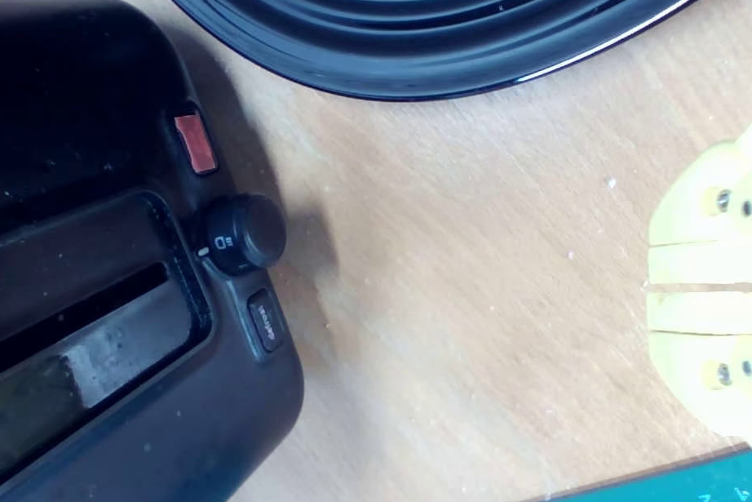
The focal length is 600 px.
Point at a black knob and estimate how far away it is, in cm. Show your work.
Position in the image: (245, 227)
Edges: (206, 240), (284, 226)
Size in pixels = √((284 − 206)² + (240 − 226)²) = 79 px
Physical size ≈ 3.8 cm
Depth = focal length × physical size ÷ size in pixels = 600 × 3.8 ÷ 79 = 28.9 cm
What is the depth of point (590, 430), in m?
0.29
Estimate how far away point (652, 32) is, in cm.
21.8
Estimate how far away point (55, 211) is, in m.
0.21
